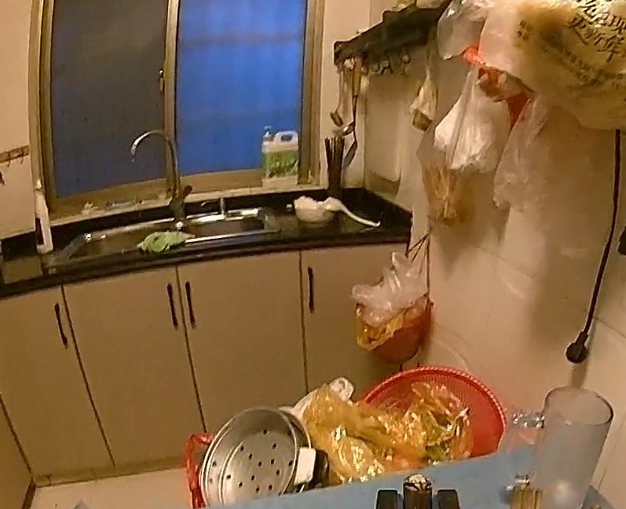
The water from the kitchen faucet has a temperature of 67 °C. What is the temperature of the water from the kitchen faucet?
The water from the faucet is at 67 °C.
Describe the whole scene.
This is a small kitchen with a dark countertop, a metal sink under a window and pale cabinets with dark handles. Plastic bags hang on the tiled wall to the right, above a small bin lined with a bag. In the foreground, a perforated metal pan, yellowish plastic bags and a red basket sit near a blue surface that holds a clear mug.
Would you say the surface at <69, 147> or the red basket at <450, 400> is farther from the camera?
the surface at <69, 147>
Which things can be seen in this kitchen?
There is a sink with a faucet, a green cloth, a jug with a pump, cabinets, hanging plastic bags, a perforated metal pan, a red basket, a clear mug and a black plug on a cord.
Is the surface at <604, 311> at a shallower depth than the metal steamer at <254, 459>? Reply YES or NO.
YES
I'd like the distance from the camera to the surface at <195, 121>. Round it.
188 centimeters
